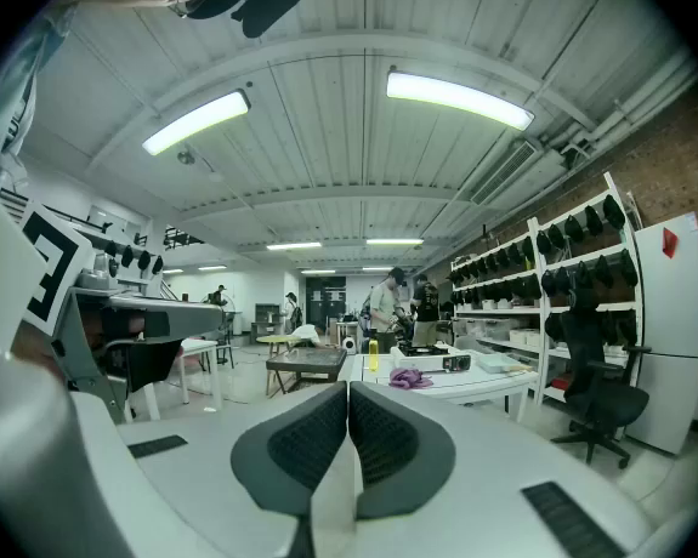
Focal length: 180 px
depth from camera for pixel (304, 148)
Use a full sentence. From the look of it, pixel (304, 148) is 6.5ft from the camera.
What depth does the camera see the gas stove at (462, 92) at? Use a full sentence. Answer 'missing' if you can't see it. missing
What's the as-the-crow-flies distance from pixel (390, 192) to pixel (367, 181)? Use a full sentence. A string stretched from pixel (390, 192) to pixel (367, 181) would measure 1.3ft.
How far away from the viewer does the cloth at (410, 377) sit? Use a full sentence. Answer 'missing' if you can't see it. The photo places the cloth at (410, 377) at a depth of 2.1ft.
